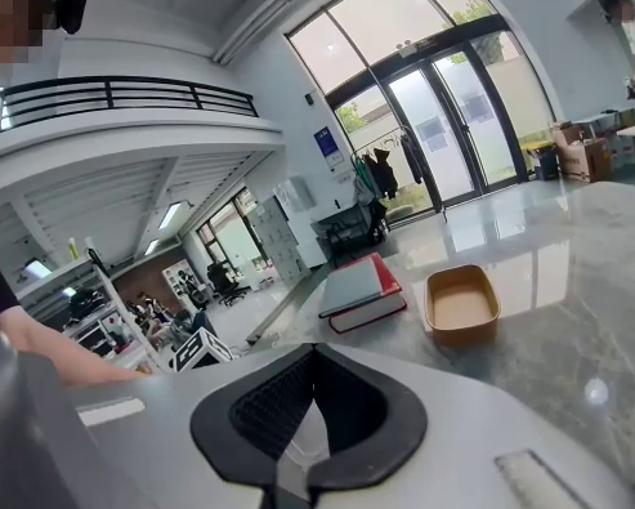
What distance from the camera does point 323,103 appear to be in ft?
8.978

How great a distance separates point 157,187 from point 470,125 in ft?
16.225

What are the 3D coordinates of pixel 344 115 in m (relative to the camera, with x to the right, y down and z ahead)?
(0.473, -2.412, 2.917)

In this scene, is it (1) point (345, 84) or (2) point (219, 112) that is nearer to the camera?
(2) point (219, 112)

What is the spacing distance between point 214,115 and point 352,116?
219.9 centimetres

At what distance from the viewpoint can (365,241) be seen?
10.615ft

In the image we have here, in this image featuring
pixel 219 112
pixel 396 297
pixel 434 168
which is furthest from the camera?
pixel 434 168

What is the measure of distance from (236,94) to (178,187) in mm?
2053

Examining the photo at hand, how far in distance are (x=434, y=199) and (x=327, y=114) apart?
2.269 metres

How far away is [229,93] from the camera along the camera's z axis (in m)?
2.694

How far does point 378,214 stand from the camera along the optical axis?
9.797 feet

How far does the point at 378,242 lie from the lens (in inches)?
121.42

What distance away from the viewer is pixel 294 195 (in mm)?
3253

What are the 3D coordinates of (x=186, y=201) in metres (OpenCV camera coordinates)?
(-2.448, -0.976, 3.140)

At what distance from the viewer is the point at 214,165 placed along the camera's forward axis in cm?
322.1

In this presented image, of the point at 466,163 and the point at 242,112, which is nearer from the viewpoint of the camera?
the point at 466,163

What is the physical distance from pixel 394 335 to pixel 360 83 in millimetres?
3745

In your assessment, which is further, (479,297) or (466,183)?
(466,183)

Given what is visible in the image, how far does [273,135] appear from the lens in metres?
3.091

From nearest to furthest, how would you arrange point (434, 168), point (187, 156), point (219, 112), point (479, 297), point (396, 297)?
point (479, 297)
point (396, 297)
point (219, 112)
point (187, 156)
point (434, 168)

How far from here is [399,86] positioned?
94.24 inches

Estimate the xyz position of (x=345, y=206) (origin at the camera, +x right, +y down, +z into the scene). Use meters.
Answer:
(0.486, -0.816, 3.244)

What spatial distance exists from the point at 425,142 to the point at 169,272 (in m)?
7.160
